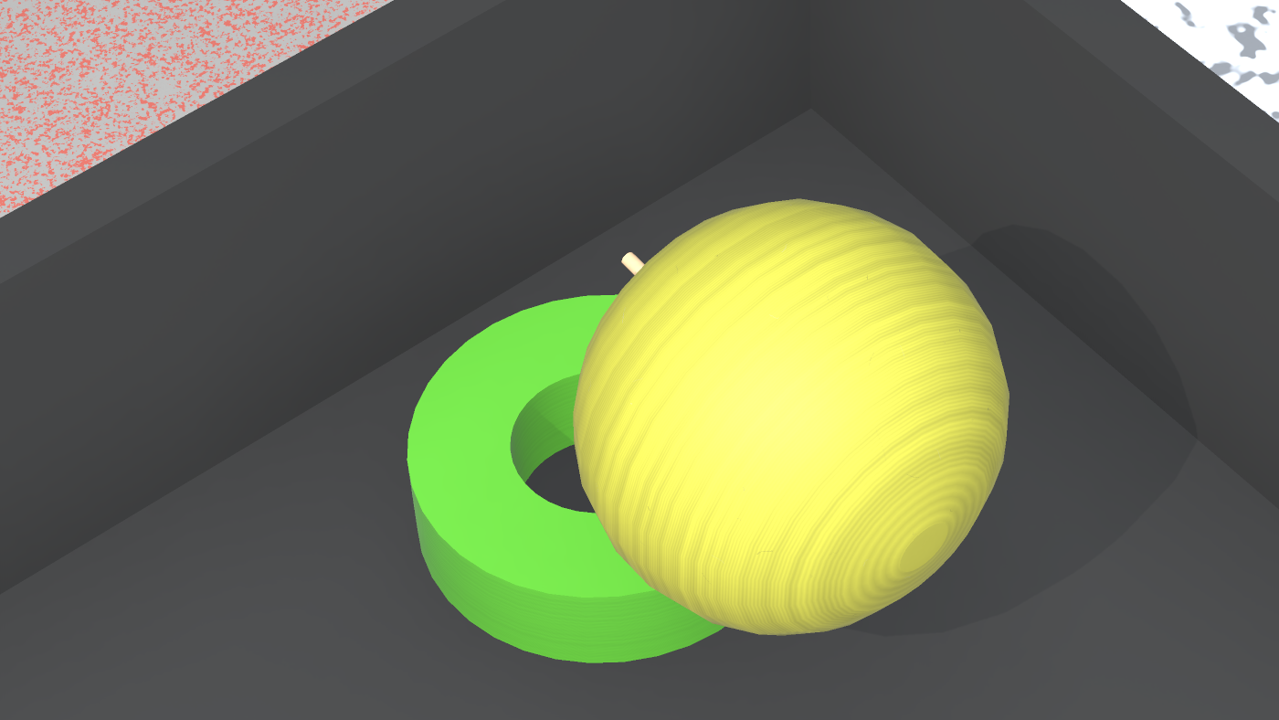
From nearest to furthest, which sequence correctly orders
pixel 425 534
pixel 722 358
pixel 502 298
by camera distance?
pixel 722 358, pixel 425 534, pixel 502 298

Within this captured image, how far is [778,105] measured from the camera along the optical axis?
68.8 cm

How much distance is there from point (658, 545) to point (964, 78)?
0.425 ft

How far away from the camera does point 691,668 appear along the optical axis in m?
0.610

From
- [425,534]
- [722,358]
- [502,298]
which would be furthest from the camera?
[502,298]

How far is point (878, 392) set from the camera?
0.543 metres

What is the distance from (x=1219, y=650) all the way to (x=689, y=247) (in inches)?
4.86

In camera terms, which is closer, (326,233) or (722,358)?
(722,358)

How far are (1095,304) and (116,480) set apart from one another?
0.179 metres

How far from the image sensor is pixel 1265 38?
2.320 ft

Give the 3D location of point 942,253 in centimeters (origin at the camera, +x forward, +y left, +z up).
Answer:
(67.0, -5.7, 2.0)

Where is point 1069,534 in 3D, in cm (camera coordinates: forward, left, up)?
(62.5, -7.6, -3.1)

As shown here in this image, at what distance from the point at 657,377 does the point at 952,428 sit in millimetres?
47

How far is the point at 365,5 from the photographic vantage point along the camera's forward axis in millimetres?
1642

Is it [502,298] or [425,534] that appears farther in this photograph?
[502,298]

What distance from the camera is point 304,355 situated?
64.1 cm

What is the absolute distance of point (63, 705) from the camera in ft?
2.003

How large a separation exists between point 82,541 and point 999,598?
0.164m

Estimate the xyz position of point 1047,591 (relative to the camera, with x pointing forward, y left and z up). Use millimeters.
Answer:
(617, -71, -40)

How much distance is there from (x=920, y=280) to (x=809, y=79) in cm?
14.1

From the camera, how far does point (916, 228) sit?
2.211 feet

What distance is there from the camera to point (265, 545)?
2.071 feet
